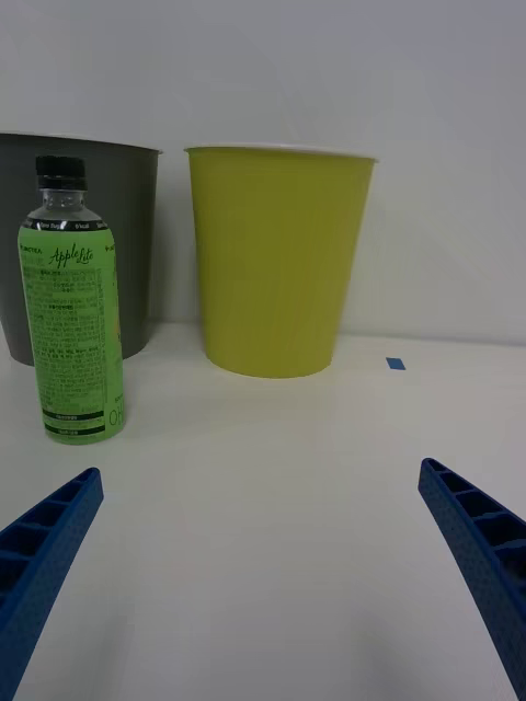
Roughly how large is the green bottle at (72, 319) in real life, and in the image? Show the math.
Physical size ≈ 20.4 cm
Edge pixels: (59, 156), (83, 444)
Apparent size = √((83 − 59)² + (444 − 156)²) = 289 px
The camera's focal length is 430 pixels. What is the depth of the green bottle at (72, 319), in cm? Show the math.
Distance = focal length × physical size ÷ apparent size = 430 × 20.4 ÷ 289 = 30.4 cm
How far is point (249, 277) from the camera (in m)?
0.427
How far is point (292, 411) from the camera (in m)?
0.405
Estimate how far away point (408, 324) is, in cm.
62.2
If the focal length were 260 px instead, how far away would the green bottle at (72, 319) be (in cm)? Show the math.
Distance = focal length × physical size ÷ apparent size = 260 × 20.4 ÷ 289 = 18.4 cm
